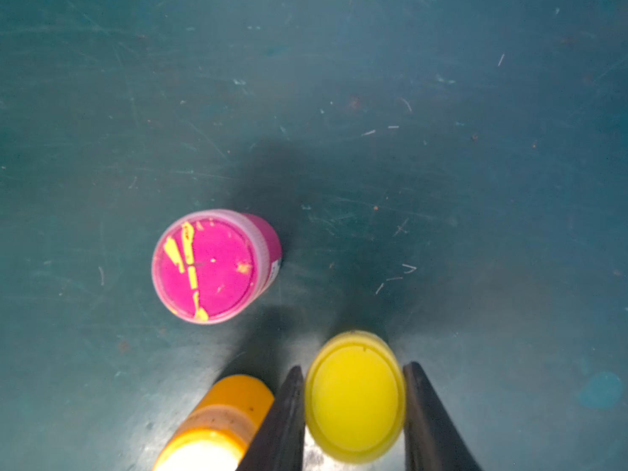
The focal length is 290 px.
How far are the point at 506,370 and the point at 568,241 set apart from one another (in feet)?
0.201

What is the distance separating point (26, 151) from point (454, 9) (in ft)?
0.645

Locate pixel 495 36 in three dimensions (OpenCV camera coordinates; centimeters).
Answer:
(8.3, -8.5, 11.7)

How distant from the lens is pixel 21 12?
5.35 inches

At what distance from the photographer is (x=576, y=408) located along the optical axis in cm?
11.8

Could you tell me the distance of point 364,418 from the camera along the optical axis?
88 mm

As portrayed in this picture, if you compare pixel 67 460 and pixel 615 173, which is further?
pixel 67 460

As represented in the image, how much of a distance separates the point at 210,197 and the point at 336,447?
0.100 m

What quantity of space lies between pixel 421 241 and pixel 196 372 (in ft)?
0.367

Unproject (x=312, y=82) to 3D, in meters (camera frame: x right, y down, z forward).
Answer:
(0.000, -0.064, 0.125)

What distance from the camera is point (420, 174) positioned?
122mm

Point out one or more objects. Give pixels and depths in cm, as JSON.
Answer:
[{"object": "yellow lid", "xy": [353, 396], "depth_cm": 8.9}, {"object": "capped pink jar", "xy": [210, 266], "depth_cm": 9.5}, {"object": "orange-yellow paint jar", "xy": [216, 424], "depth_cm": 10.0}, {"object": "green mat", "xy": [514, 161], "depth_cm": 11.8}]

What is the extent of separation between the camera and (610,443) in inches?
4.60

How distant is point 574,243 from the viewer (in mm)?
116

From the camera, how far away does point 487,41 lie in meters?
0.118

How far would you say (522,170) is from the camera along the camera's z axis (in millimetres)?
117

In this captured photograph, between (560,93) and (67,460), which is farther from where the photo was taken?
(67,460)
